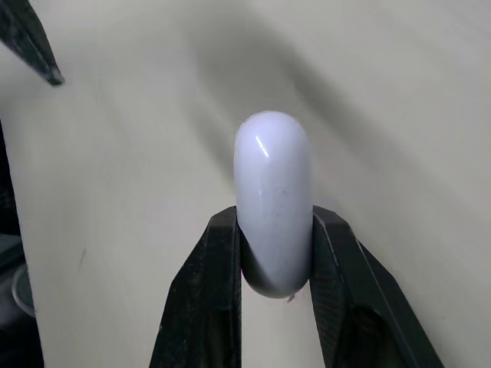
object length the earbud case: 1.9 inches
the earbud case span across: 0.8 inches
